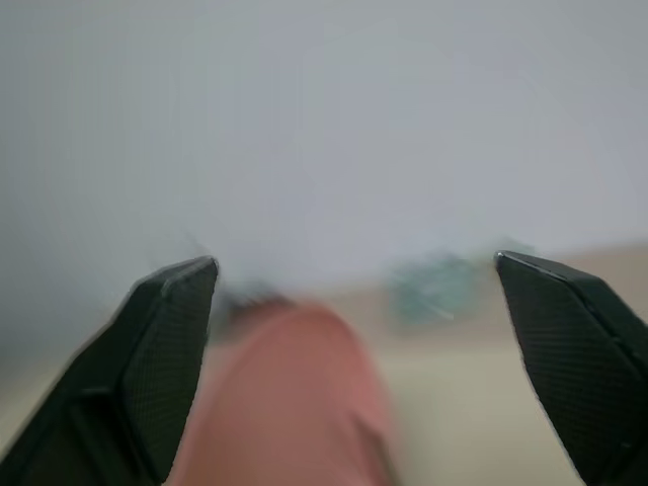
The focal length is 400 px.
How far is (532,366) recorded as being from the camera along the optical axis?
8.7cm

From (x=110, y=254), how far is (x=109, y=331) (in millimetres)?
929

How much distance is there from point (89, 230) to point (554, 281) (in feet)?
3.210

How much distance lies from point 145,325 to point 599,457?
0.078m

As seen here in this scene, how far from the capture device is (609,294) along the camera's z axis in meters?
0.069

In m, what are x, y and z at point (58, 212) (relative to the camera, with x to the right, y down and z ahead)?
(-0.595, -0.068, 0.889)

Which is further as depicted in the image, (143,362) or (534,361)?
(534,361)

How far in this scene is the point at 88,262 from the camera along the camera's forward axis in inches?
36.05

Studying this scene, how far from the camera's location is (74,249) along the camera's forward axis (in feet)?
3.003

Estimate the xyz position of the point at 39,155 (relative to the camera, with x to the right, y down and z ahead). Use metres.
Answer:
(-0.609, -0.188, 0.850)

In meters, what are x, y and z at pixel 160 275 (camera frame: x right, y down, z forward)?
(-0.031, 0.007, 0.077)

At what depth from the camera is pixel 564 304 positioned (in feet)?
0.238

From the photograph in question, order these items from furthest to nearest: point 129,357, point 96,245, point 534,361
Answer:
point 96,245
point 534,361
point 129,357

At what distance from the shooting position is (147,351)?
0.062 meters

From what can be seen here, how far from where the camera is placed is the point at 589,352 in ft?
0.217

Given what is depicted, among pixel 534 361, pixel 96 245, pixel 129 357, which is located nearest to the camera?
pixel 129 357

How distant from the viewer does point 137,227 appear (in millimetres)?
834

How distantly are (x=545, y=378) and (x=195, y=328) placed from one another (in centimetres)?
7.3

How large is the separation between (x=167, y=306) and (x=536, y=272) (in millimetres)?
73

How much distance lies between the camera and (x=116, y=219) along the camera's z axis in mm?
843

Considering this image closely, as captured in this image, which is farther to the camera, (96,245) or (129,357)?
(96,245)
